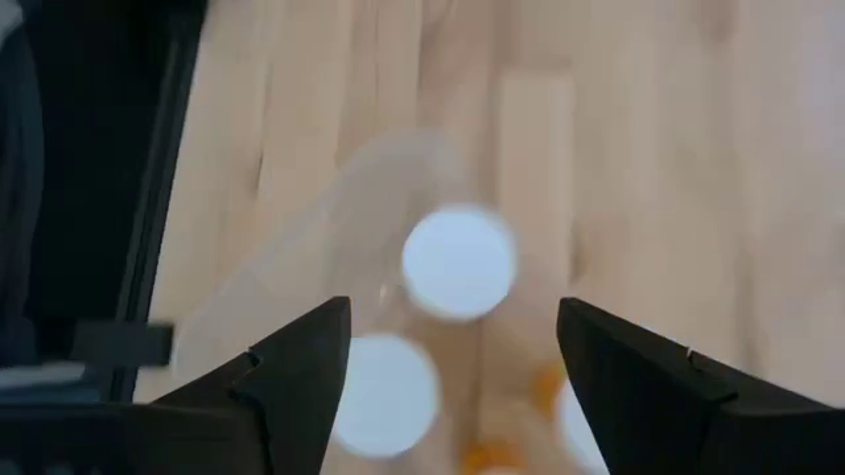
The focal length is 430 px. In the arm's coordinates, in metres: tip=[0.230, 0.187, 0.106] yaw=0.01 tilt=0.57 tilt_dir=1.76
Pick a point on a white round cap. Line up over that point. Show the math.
White round cap: pixel (458, 252)
Spot straight below the gripper: (464, 318)
Offset right in the picture ≈ -0.002 m
Offset up in the picture ≈ 0.026 m
Picture right, in the arm's axes = (cos(yaw), sin(yaw)) = (cos(0.01), sin(0.01)) = (1.000, 0.010)
Picture up, in the arm's axes = (-sin(yaw), cos(yaw)) = (-0.010, 1.000)
Move = offset right * picture right + offset up * picture up = -0.002 * (1.000, 0.010) + 0.026 * (-0.010, 1.000) = (-0.002, 0.026) m
Target = tip + move = (0.230, 0.187) + (-0.002, 0.026) = (0.228, 0.213) m
Distance to move = sqrt((-0.002)^2 + 0.026^2) = 0.026 m
Already lined up (within 0.02 m)? 0.026 >= 0.02, so no
